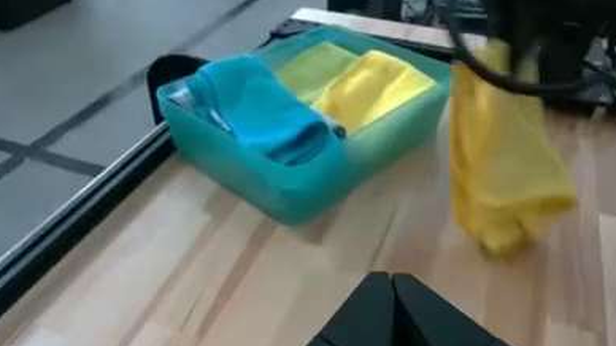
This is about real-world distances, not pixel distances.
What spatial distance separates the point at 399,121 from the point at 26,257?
0.328m

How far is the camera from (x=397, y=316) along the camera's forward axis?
8.2 centimetres

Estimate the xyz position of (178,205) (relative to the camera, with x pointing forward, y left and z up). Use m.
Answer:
(0.467, 0.114, -0.030)

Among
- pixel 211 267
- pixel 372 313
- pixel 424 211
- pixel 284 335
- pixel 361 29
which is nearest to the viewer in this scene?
pixel 372 313

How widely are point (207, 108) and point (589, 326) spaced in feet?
1.193

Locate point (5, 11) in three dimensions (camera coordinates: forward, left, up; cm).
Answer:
(317.8, 173.9, 92.3)

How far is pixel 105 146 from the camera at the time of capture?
219.1 cm

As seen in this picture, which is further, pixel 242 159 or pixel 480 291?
pixel 242 159

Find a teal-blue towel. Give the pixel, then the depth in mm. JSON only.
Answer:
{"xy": [261, 111], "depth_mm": 472}

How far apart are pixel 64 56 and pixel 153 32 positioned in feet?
1.695

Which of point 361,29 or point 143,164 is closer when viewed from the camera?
point 143,164

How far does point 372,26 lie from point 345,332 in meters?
0.790

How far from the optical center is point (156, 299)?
0.380 meters

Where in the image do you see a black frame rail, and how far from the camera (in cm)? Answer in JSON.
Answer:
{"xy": [30, 261], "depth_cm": 39.5}

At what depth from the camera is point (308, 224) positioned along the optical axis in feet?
1.463

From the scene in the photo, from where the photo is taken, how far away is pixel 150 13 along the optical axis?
11.309 ft

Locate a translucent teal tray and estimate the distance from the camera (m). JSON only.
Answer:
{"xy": [300, 181], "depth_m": 0.408}

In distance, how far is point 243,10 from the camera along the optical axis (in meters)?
3.467

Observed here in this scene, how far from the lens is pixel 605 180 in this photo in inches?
19.41

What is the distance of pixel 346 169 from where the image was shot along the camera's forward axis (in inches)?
17.77
